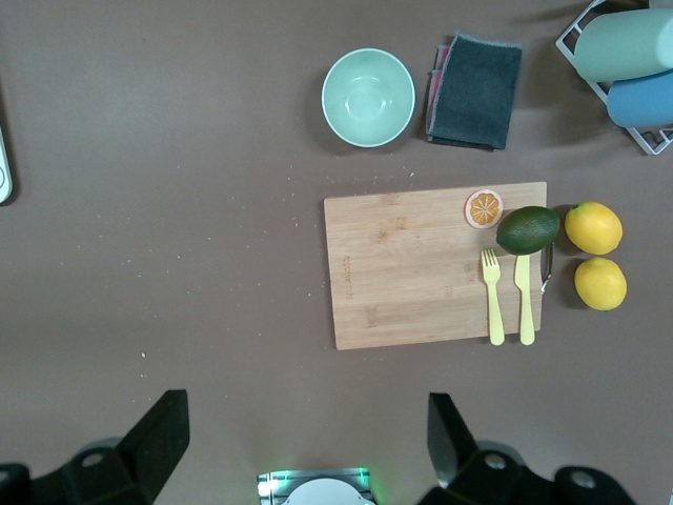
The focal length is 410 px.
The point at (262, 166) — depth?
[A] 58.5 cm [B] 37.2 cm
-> [A] 58.5 cm
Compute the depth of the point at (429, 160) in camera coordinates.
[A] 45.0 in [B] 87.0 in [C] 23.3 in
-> [C] 23.3 in
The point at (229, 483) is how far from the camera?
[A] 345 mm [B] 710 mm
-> [B] 710 mm
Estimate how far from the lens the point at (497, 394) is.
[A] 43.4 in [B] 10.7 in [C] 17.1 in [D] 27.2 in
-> [D] 27.2 in
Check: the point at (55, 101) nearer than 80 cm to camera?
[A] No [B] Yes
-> [B] Yes
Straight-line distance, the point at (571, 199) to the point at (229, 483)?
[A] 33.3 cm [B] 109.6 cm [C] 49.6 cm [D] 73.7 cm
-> [D] 73.7 cm
